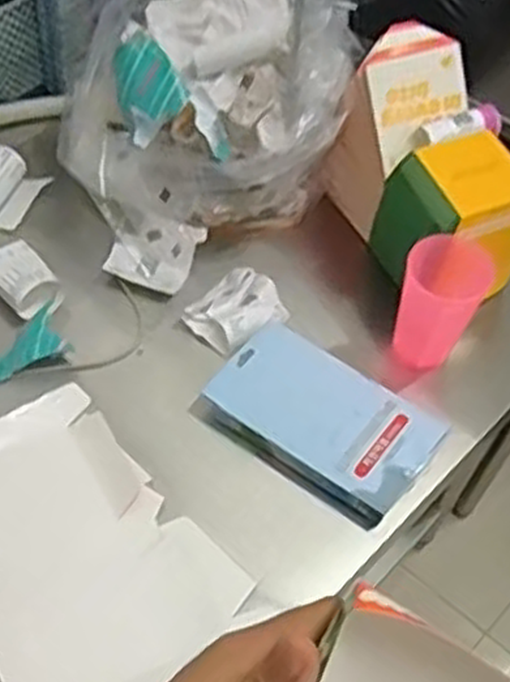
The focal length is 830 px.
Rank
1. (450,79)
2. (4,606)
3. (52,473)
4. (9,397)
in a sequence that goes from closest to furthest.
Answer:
(4,606), (52,473), (9,397), (450,79)

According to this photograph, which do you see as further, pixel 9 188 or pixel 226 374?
pixel 9 188

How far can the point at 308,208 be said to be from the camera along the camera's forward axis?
967mm

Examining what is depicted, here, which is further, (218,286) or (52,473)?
(218,286)

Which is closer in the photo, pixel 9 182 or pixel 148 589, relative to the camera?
pixel 148 589

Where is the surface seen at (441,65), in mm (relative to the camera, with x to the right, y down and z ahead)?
(181, -259, 899)

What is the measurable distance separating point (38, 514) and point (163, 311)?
0.872 ft

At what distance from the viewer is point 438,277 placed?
0.818m

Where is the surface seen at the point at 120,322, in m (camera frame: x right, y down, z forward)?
(-0.139, -0.015, 0.874)

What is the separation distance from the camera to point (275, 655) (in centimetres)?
29.8

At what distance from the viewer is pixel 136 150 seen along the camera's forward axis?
0.890m

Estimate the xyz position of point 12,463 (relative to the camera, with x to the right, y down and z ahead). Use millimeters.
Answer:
(-222, 113, 746)

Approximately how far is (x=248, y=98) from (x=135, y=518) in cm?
42.8

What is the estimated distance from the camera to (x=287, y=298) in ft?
3.000

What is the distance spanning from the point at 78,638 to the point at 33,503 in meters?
0.133

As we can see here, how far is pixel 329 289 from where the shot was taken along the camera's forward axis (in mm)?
934

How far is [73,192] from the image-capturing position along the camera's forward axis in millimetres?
961

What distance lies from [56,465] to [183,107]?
0.366m

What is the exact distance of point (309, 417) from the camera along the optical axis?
30.71 inches

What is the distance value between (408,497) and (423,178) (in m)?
0.302

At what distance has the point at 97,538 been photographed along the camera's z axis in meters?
0.709

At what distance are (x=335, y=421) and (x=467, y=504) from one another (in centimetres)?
93.1

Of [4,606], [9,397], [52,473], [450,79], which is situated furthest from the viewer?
[450,79]
